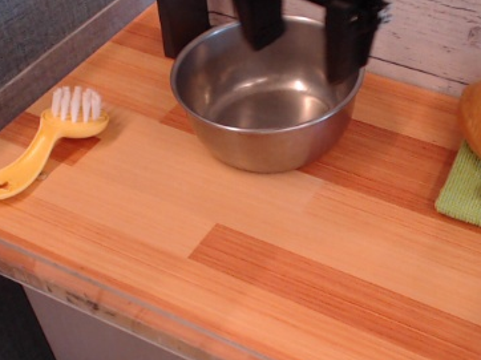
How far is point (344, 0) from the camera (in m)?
0.38
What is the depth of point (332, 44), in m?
0.39
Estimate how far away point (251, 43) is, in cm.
43.5
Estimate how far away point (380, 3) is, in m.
0.38
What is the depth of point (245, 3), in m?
0.42
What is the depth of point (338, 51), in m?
0.39
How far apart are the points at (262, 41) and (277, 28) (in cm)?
1.3
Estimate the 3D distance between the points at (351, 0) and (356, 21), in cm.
1.1
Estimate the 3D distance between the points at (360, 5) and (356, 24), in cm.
0.9
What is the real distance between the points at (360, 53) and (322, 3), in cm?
3.7
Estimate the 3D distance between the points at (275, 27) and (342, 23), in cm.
7.5
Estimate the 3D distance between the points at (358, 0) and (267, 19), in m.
0.08
